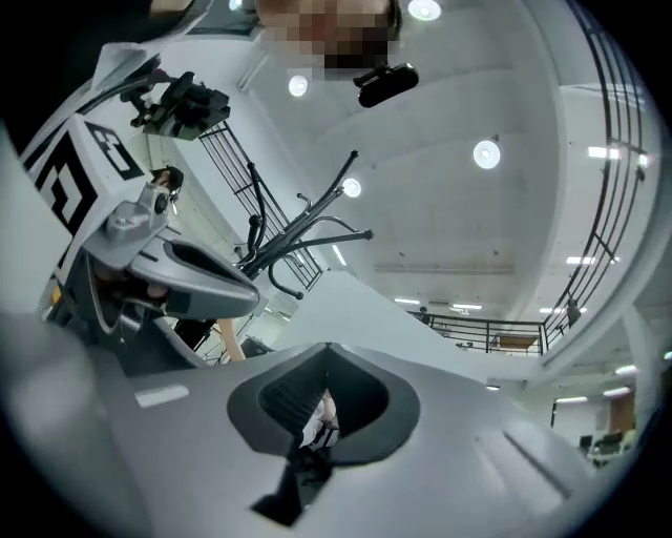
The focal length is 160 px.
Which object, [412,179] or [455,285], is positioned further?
[455,285]

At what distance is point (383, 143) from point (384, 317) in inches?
160.19

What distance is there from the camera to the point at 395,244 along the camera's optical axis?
5215 millimetres

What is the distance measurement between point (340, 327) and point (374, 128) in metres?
4.622

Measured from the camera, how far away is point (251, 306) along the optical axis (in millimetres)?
127

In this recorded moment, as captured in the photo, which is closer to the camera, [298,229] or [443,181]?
[298,229]

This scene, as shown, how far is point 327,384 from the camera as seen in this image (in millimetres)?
95

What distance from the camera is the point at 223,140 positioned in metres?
2.783

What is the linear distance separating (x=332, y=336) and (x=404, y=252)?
398.1cm

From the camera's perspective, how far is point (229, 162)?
119.26 inches

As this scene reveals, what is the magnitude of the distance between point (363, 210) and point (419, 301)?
4.230m

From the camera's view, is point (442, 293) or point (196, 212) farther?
point (442, 293)

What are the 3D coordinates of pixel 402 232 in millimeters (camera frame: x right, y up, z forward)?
(2211, 1082, 4815)

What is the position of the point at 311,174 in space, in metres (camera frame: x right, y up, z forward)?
(-0.734, 2.970, 4.718)

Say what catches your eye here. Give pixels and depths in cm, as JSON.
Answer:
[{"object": "coat rack", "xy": [294, 232], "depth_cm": 38.8}]

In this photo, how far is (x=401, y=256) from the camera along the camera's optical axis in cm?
547.2

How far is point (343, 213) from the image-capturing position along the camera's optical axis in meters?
5.246

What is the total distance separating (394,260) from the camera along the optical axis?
5.712 meters
